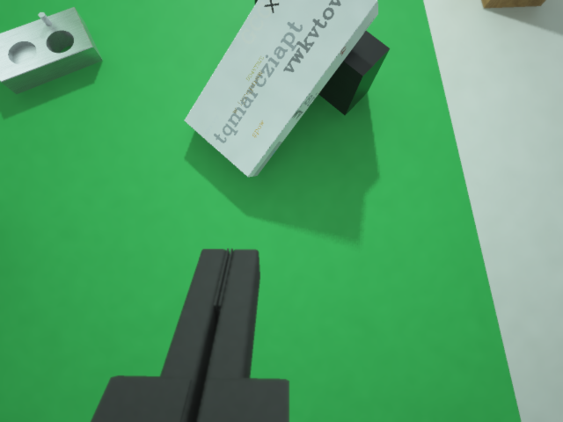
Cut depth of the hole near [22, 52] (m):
0.006
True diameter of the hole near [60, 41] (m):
0.026
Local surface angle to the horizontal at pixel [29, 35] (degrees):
0
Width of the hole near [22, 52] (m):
0.026
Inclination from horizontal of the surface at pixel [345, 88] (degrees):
90
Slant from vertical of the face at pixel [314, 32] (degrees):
60
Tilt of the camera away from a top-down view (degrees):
14
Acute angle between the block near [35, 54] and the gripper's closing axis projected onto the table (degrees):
29
